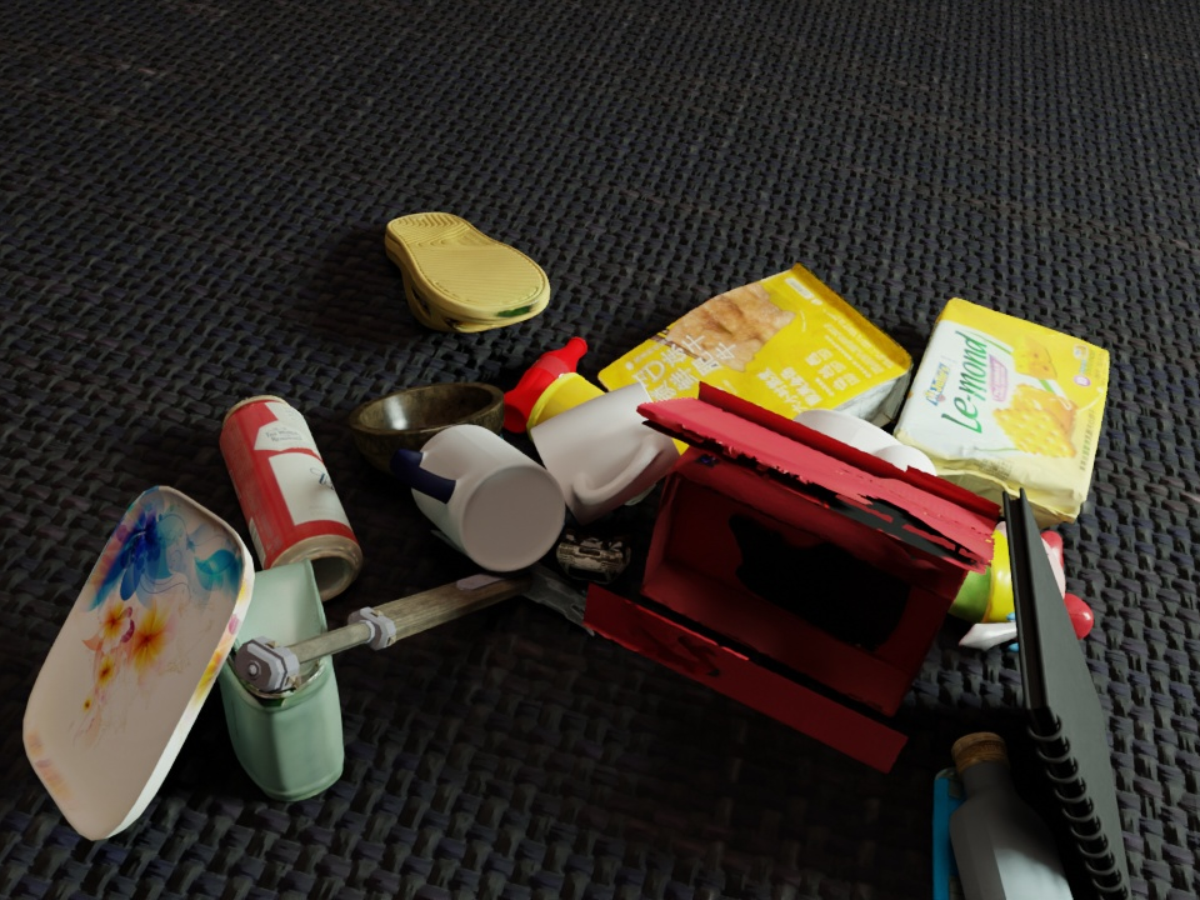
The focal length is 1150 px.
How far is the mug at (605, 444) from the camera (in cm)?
82.3
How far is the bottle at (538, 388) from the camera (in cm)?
98.9
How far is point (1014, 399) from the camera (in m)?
0.97
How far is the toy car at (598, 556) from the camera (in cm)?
82.7
